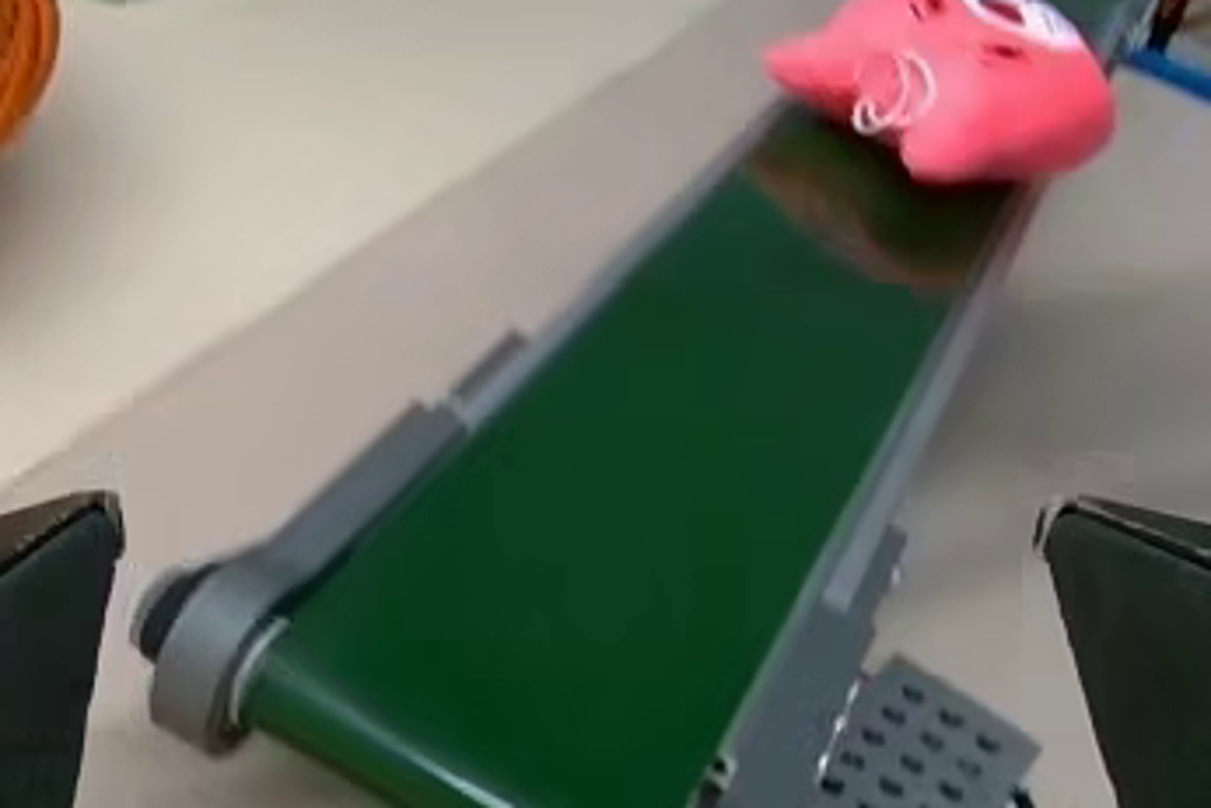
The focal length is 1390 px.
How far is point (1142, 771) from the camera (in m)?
0.090
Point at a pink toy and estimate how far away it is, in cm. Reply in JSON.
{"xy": [932, 64], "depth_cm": 37.6}
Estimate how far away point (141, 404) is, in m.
0.388
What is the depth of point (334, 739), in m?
0.220
